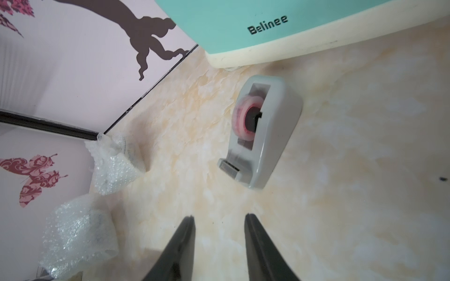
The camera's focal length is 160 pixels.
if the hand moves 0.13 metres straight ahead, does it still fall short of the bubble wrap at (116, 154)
yes
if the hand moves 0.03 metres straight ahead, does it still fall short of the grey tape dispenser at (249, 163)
yes
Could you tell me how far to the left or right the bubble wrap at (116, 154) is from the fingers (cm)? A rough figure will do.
22 left
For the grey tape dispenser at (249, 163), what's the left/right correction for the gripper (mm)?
32 right
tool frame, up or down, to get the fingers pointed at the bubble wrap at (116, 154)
down
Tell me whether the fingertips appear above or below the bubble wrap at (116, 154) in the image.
below
